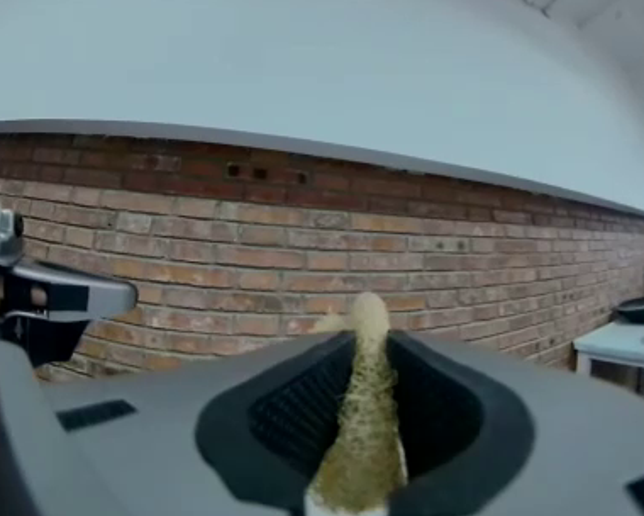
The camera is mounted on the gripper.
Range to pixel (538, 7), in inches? ~30.9 inches
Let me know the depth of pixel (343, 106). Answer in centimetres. ~59.1 centimetres
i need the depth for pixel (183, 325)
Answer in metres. ~0.661 metres
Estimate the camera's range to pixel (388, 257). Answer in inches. ~29.4 inches
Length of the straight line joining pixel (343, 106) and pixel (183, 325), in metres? ~0.705 metres
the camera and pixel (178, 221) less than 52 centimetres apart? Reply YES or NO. NO
